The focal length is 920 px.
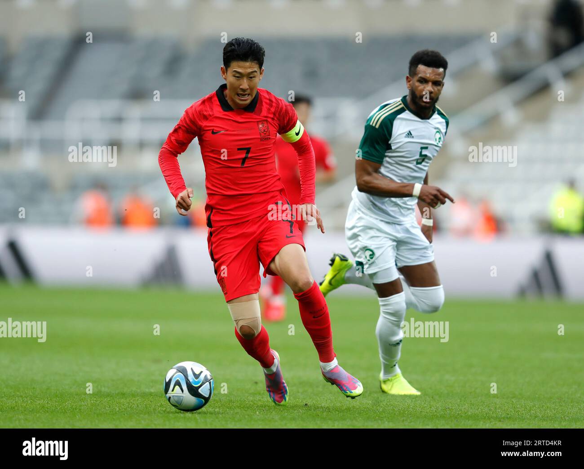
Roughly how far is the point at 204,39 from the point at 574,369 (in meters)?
27.7

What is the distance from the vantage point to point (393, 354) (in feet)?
23.7

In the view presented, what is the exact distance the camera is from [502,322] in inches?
533

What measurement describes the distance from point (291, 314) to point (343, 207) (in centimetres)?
993

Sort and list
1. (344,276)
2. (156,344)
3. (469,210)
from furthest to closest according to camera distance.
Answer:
(469,210) > (156,344) > (344,276)

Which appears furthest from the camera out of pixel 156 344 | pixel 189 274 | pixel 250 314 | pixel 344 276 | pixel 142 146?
pixel 142 146

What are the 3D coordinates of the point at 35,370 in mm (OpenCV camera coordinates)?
(-2294, 1215, 8203)

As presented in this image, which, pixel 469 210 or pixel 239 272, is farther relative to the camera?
pixel 469 210

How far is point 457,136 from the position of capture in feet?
82.8

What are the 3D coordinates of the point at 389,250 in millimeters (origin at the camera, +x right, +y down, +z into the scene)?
(761, 126, 7141)

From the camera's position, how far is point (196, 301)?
16.5 m

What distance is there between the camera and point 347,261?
7.64 metres

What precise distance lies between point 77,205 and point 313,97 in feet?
27.3

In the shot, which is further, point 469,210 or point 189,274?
point 469,210

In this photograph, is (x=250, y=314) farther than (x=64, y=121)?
No

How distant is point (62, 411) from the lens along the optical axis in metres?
5.98

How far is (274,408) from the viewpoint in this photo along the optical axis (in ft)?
20.7

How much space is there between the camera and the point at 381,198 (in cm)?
725

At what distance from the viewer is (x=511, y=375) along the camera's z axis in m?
8.30

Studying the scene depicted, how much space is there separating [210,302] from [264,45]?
61.3 ft

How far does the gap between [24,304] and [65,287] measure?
440cm

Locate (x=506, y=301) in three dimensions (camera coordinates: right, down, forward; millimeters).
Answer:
(4042, 1261, 17266)

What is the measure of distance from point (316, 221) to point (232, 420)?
1.44m
